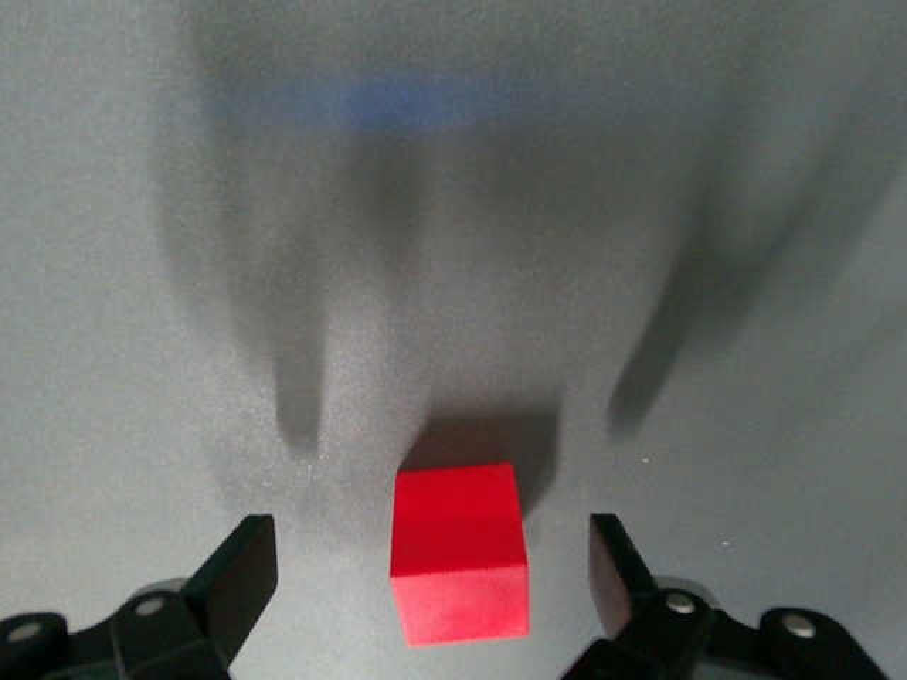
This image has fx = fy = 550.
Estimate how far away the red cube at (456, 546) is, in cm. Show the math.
True size ≈ 4.7 cm
Edge pixels: (450, 469), (465, 641)
Size in the image = sqrt((465 - 450)^2 + (641 - 469)^2) = 173 px
Depth = focal length * true size / size in the image = 550 * 4.7 / 173 = 14.9 cm
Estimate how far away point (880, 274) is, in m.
0.133
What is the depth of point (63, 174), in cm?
11.5
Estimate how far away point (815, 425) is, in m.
0.160
